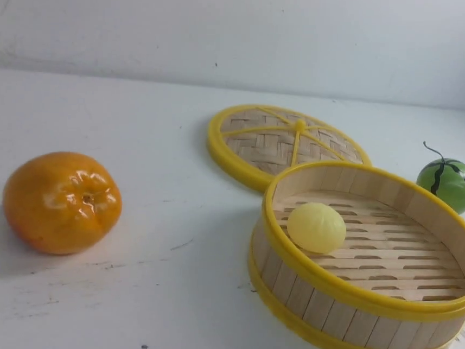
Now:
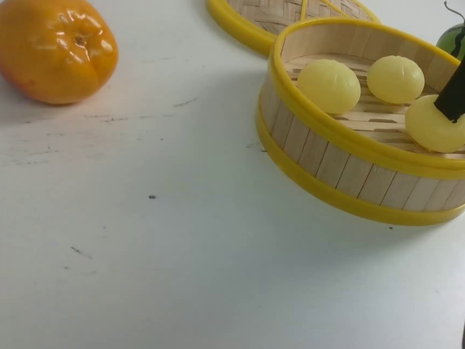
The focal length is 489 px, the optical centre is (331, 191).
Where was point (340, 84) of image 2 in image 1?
[326, 227]
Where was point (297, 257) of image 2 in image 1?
out of view
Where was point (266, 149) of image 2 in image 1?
[256, 289]
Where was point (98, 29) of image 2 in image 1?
[105, 186]
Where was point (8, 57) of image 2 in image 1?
[21, 216]
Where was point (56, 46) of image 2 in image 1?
[66, 205]
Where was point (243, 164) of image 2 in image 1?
[233, 306]
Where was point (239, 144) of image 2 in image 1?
[230, 285]
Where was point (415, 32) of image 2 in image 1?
[399, 160]
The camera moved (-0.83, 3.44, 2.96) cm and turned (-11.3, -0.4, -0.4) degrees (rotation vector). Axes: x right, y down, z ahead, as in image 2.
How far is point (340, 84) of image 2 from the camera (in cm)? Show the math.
Match in image 1: (326, 227)
Lens distortion: small
With the camera's turn undone = (326, 227) rotated by (11.3, 0.4, 0.4) degrees = (329, 130)
Parallax in y = 130 - 84 = 46 px
Pixels from centre = 130 - 191 = -61 px
Depth = (focal length * move down - pixels from centre * move ahead) / parallax = (489 * 3.44 - (-61) * 2.96) / 46 = (1682.16 - (-180.56)) / 46 = 1862.72 / 46 = 40.5 cm
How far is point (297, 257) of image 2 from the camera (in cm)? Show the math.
Match in image 1: out of view, so can't triangulate
Depth by eye: about 33.6 cm
